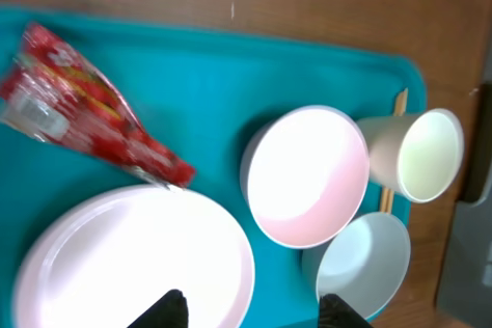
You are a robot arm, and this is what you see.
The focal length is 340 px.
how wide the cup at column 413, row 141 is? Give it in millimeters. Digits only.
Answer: 81
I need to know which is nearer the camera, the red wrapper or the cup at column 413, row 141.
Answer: red wrapper
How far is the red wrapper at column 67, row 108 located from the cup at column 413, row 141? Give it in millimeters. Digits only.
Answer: 265
